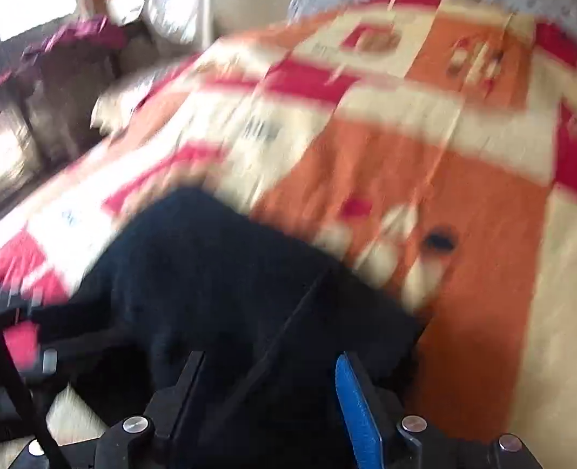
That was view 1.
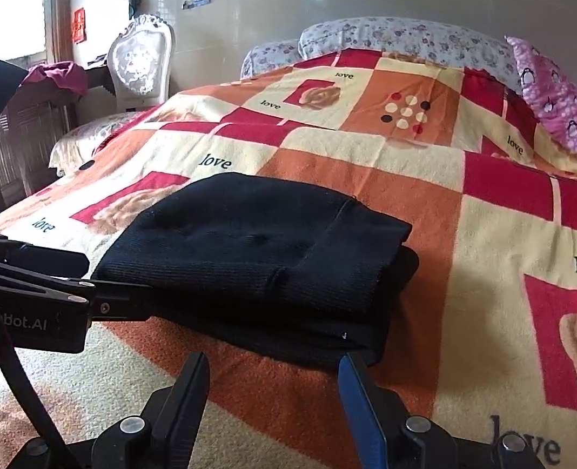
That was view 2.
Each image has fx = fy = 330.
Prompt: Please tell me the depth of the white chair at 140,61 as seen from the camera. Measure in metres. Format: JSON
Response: {"value_m": 1.504}

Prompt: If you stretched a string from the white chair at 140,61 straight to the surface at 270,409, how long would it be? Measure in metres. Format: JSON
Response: {"value_m": 1.870}

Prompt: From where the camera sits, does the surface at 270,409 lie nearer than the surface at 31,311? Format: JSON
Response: {"value": false}

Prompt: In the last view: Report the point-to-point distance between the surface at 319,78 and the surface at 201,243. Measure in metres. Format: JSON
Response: {"value_m": 0.861}

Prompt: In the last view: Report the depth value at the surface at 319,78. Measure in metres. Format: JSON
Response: {"value_m": 0.921}

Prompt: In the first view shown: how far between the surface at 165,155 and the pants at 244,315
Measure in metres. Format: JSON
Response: {"value_m": 0.283}

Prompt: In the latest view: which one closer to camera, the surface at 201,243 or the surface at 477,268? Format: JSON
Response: {"value": "surface at 201,243"}

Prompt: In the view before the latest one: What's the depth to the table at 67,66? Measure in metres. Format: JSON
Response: {"value_m": 1.281}

